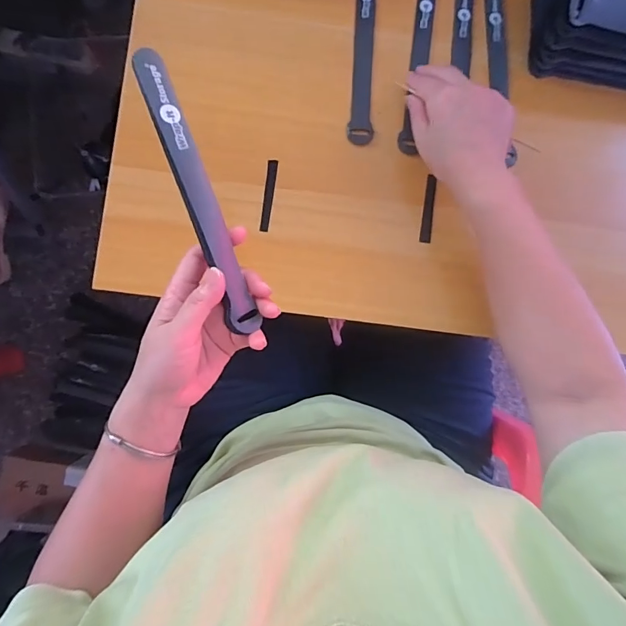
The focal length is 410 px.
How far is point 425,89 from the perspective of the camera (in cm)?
37.7

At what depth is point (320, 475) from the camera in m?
0.283

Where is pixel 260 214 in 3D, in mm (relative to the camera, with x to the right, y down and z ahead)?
(-53, -99, 413)

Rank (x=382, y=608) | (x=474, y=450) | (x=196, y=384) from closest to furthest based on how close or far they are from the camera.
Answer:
(x=382, y=608) < (x=196, y=384) < (x=474, y=450)

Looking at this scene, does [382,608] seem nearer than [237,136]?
Yes

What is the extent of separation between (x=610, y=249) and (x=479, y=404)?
24.1 cm

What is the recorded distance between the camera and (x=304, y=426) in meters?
0.418

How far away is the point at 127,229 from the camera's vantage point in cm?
41.3

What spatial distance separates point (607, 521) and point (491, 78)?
0.423 metres

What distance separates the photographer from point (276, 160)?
0.417m

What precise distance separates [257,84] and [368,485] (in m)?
0.385

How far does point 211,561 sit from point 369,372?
1.002 feet

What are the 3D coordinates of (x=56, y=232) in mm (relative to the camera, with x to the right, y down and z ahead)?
(-531, -168, 859)

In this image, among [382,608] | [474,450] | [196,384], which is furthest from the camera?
[474,450]

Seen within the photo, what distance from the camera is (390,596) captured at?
23.0 centimetres

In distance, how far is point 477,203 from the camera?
14.13 inches

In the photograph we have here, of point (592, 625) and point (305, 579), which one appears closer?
point (592, 625)

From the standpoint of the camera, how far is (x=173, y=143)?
28.1 centimetres

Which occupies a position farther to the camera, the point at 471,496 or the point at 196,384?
the point at 196,384

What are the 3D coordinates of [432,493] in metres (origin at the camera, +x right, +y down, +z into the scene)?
(0.075, 0.113, 0.260)

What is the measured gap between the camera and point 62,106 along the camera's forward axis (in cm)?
80.3

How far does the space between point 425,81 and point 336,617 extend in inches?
16.57

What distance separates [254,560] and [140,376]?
0.150 m
